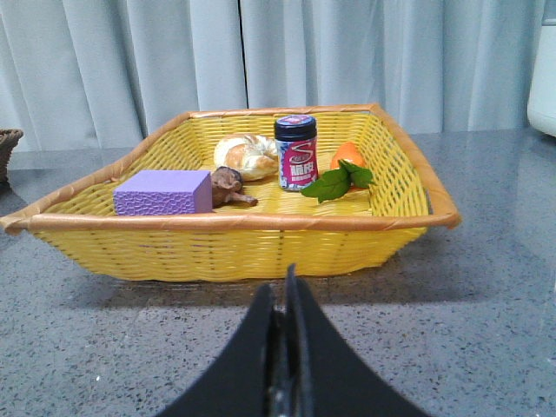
Q: Farther one, the bread roll located at x=248, y=156 or the yellow basket located at x=235, y=242?
A: I'd go with the bread roll.
Q: Report the depth value at the spot at pixel x=274, y=82. Report lengths in inches.
A: 29.2 inches.
Q: From where this photo was taken, how far away is the dark-lidded jar located at x=295, y=152 in inches?
A: The dark-lidded jar located at x=295, y=152 sits about 18.4 inches away.
Q: please estimate depth for the spot at pixel x=499, y=363
Report lengths in inches.
A: Roughly 9.2 inches.
Q: Determine whether the purple block located at x=162, y=191 is located at a distance greater than 9.2 inches from the camera. True or false?
A: True
